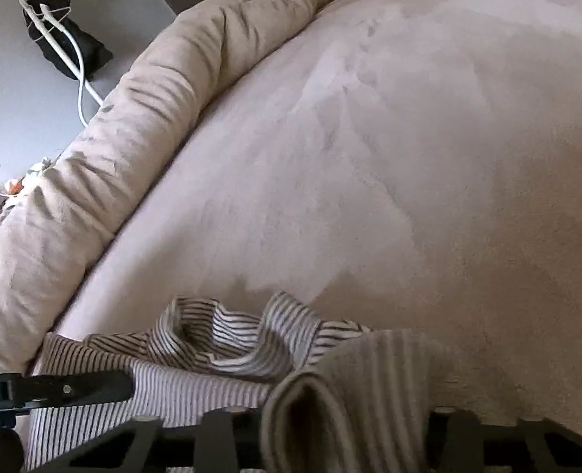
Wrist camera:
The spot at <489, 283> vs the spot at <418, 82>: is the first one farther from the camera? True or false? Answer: False
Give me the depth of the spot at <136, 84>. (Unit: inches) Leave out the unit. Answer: 22.4
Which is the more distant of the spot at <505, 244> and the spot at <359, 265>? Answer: spot at <359, 265>
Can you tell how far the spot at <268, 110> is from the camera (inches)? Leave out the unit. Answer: 18.4
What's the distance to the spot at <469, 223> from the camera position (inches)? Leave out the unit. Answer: 7.3
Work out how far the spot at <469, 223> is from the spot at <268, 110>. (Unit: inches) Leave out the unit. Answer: 13.2
